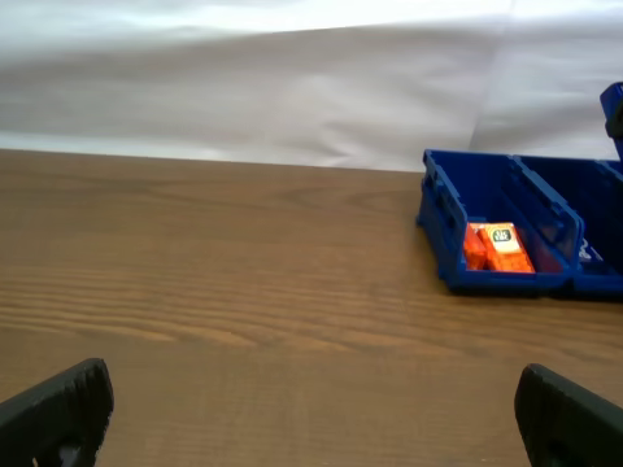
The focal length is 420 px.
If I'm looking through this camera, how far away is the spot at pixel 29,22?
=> Looks like 52.6 cm.
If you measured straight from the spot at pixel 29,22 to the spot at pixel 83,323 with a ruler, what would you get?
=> Estimated: 43.1 cm.
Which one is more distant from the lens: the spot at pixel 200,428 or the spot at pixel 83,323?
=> The spot at pixel 83,323 is further.
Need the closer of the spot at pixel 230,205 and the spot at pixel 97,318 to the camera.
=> Closer: the spot at pixel 97,318
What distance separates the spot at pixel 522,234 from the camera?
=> The depth is 42.2 cm.
